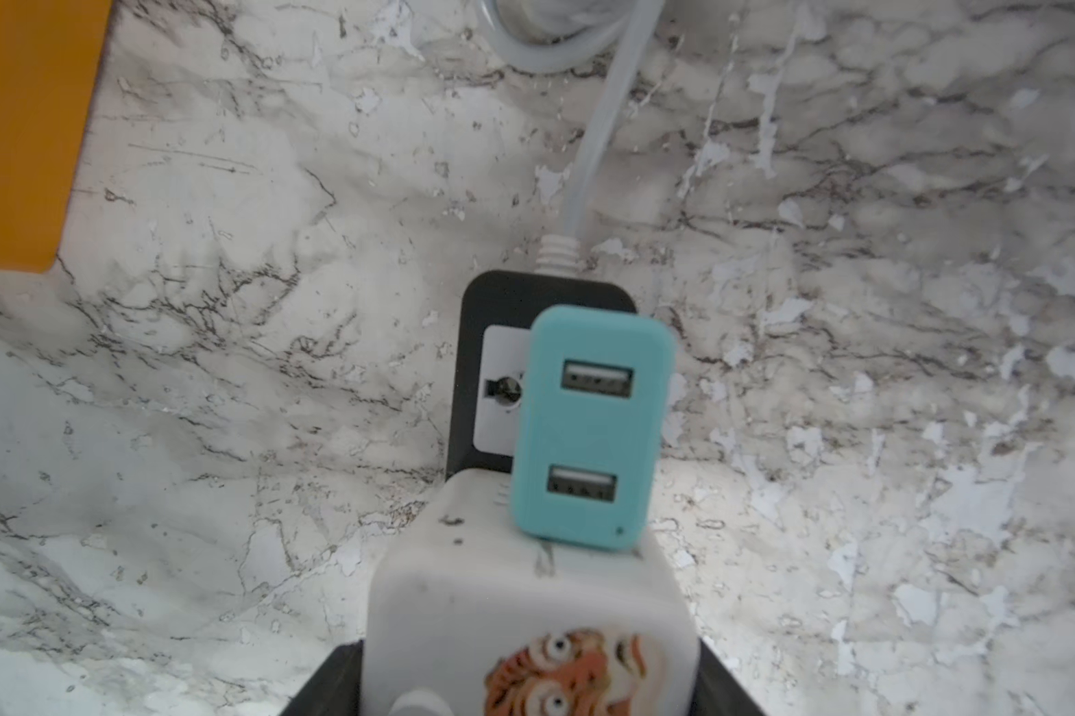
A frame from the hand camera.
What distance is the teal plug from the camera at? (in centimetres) 7.8 centimetres
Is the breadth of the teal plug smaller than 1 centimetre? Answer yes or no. no
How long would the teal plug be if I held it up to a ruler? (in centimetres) 3.9 centimetres
